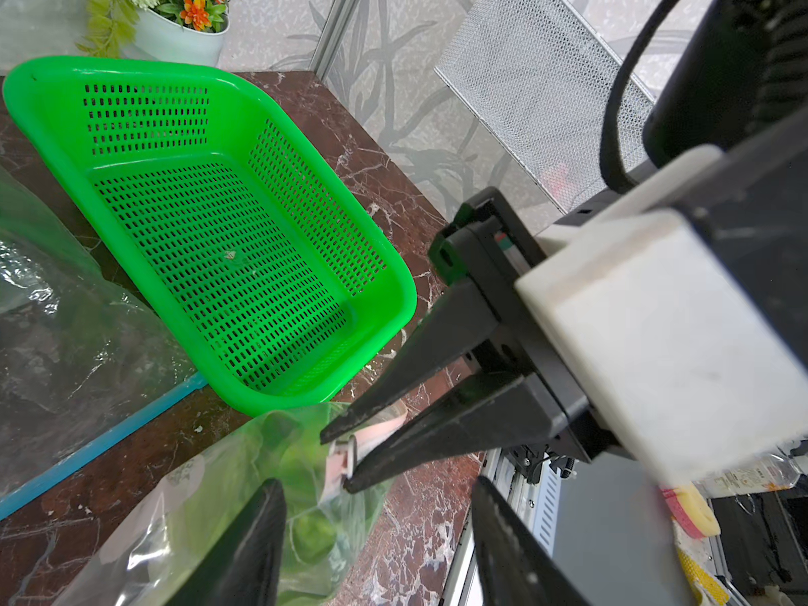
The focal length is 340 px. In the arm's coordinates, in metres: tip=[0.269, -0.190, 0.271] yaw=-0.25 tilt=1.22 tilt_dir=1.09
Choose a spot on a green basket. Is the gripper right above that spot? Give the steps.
Green basket: pixel (118, 66)
Going straight down, the gripper lands at: (209, 560)
Gap right in the picture ≈ -0.213 m
Gap up in the picture ≈ 0.362 m
Picture right, in the arm's axes = (cos(yaw), sin(yaw)) = (cos(-0.25), sin(-0.25)) = (0.969, -0.247)
Picture up, in the arm's axes = (-sin(yaw), cos(yaw)) = (0.247, 0.969)
Move = gap right × picture right + gap up × picture up = -0.213 × (0.969, -0.247) + 0.362 × (0.247, 0.969) = (-0.117, 0.403) m
New position = tip + move = (0.269, -0.190) + (-0.117, 0.403) = (0.152, 0.213) m
Length of the move = √((-0.117)² + 0.403²) = 0.420 m
Lined up (within 0.02 m)? 0.420 ≥ 0.02, so no
